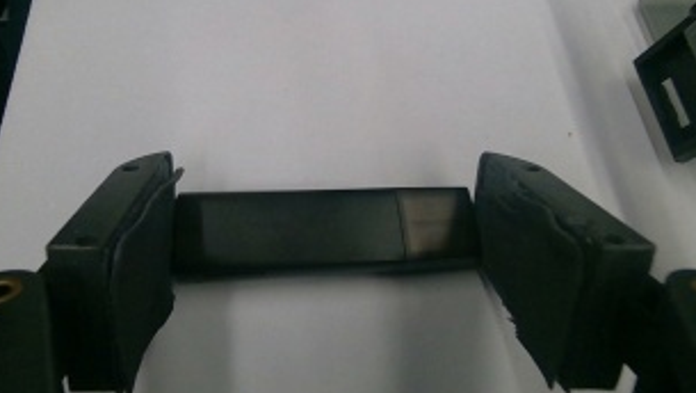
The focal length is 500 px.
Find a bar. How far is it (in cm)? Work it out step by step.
Position in the image: (320, 227)
Edges: (323, 191), (325, 271)
Apparent span = sqrt((325 - 323)^2 + (271 - 191)^2) = 80 px
Actual span: about 1.4 cm
Depth = focal length * actual span / apparent span = 500 * 1.4 / 80 = 8.8 cm
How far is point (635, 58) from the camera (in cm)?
12.8
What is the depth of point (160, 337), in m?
0.098
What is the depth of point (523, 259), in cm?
7.1
